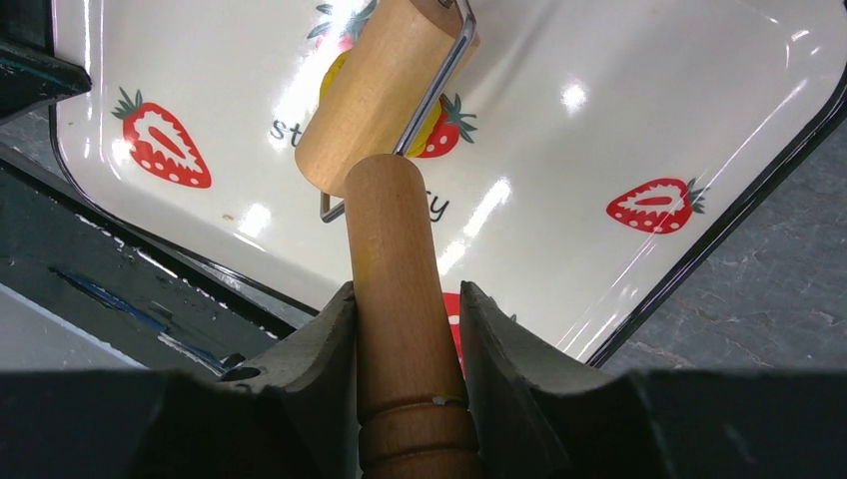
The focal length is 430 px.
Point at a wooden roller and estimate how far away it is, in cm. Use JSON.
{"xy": [398, 54], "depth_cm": 16.4}
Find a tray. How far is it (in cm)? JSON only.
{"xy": [639, 110], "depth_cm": 19.8}
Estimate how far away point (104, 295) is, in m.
0.335
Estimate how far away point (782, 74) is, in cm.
18.0
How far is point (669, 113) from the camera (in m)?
0.196
